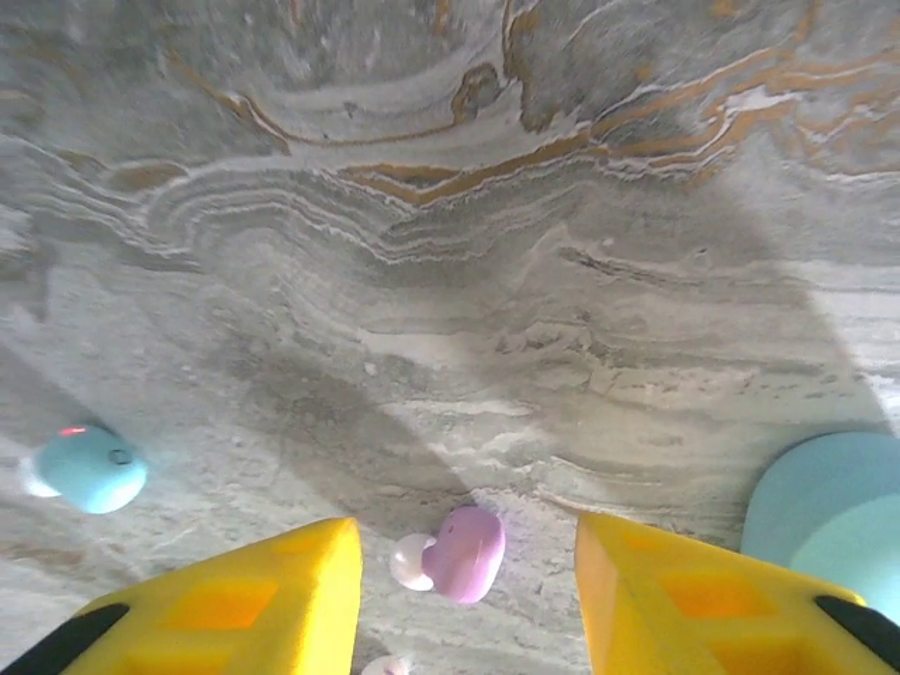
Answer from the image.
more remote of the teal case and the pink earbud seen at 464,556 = pink earbud
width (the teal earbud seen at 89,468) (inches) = 0.7
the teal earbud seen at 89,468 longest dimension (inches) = 0.9
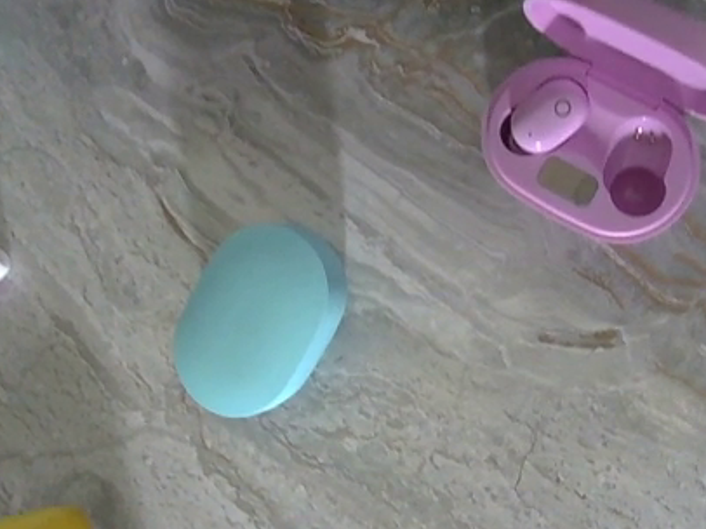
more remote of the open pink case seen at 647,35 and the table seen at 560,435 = table
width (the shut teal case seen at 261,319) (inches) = 1.7
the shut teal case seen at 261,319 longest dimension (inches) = 2.4
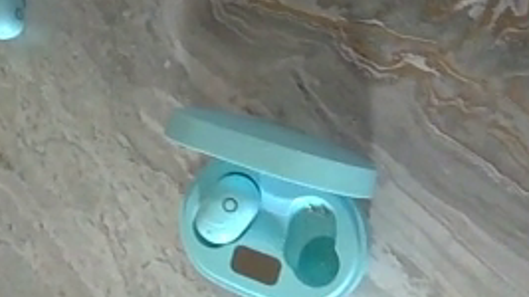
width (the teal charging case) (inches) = 2.2
